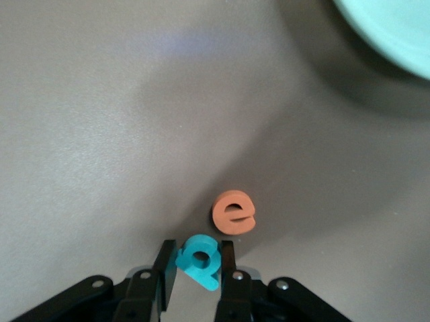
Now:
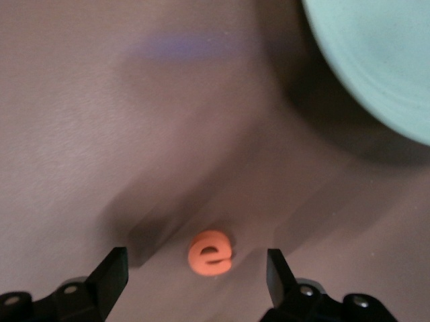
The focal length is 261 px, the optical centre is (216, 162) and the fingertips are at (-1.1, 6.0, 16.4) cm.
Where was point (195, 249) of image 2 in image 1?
[219, 207]
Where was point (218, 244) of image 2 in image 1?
[240, 201]
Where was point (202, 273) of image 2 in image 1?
[227, 231]
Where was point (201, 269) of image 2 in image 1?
[226, 227]
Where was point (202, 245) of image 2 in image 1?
[225, 203]
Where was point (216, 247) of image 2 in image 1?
[238, 204]
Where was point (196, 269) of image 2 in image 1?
[222, 227]
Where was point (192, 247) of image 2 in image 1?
[215, 206]
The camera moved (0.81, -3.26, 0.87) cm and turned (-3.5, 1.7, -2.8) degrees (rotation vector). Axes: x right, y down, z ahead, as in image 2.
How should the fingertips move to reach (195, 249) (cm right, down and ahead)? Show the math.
In image 1: (219, 207)
Lens distortion: small
With the camera's turn undone = (219, 207) rotated by (3.5, -1.7, 2.8) degrees = (209, 191)
Shift in y = 191 - 249 = -58 px
Pixels from centre = 191 - 162 = 29 px
Depth = (focal length × move down - pixels from centre × move ahead) / shift = (261 × (-3.26) - 29 × 0.87) / (-58) = (-850.86 - 25.23) / (-58) = -876.09 / (-58) = 15.1 cm
Right of the camera = (x - centre x) × depth / focal length = (195 - 216) × 15.1 / 261 = -1.2 cm
Down from the camera = (y - centre y) × depth / focal length = (249 - 162) × 15.1 / 261 = 5.0 cm
Offset = (right, down, depth) - fingertips = (-1.2, 5.0, 15.1) - (-1.1, 6.0, 16.4) = (-0.1, -1.0, -1.3) cm
Between the fingers? maybe
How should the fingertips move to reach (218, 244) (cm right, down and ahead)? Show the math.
In image 1: (240, 201)
Lens distortion: small
With the camera's turn undone = (240, 201) rotated by (3.5, -1.7, 2.8) degrees = (231, 186)
Shift in y = 186 - 244 = -58 px
Pixels from centre = 186 - 162 = 24 px
Depth = (focal length × move down - pixels from centre × move ahead) / shift = (261 × (-3.26) - 24 × 0.87) / (-58) = (-850.86 - 20.88) / (-58) = -871.74 / (-58) = 15.0 cm
Right of the camera = (x - centre x) × depth / focal length = (218 - 216) × 15.0 / 261 = 0.1 cm
Down from the camera = (y - centre y) × depth / focal length = (244 - 162) × 15.0 / 261 = 4.7 cm
Offset = (right, down, depth) - fingertips = (0.1, 4.7, 15.0) - (-1.1, 6.0, 16.4) = (1.2, -1.3, -1.4) cm
Between the fingers? maybe
